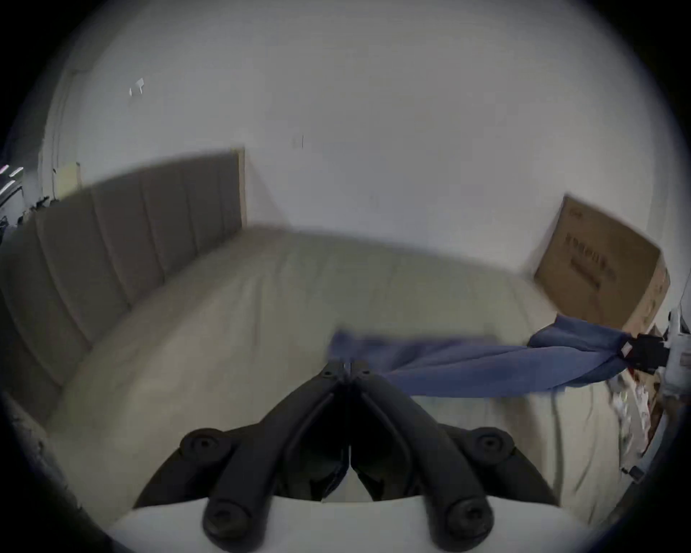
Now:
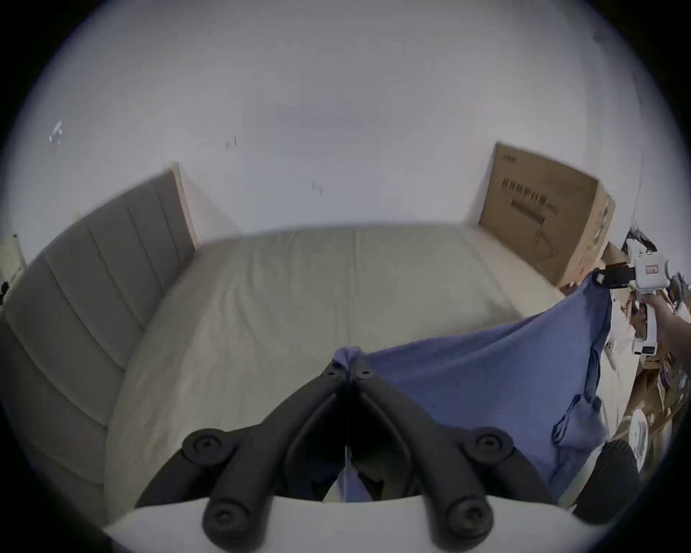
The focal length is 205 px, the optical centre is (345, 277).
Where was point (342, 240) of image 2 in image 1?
[385, 257]
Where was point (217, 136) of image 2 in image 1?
[286, 127]
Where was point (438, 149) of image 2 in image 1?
[505, 186]
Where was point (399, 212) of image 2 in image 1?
[452, 244]
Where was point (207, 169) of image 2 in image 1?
[271, 156]
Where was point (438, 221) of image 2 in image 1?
[491, 264]
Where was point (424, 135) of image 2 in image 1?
[492, 168]
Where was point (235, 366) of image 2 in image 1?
[227, 343]
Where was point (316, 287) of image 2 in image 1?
[340, 295]
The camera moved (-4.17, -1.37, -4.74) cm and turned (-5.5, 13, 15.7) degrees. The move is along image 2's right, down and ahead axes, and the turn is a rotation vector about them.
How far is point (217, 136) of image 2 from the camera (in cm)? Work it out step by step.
Same point in image 1: (286, 127)
Lens distortion: too large to triangulate
Depth by eye ≈ 56.9 cm
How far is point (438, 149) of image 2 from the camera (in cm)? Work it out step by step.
Same point in image 1: (505, 186)
Lens distortion: too large to triangulate
Depth by eye ≈ 75.5 cm
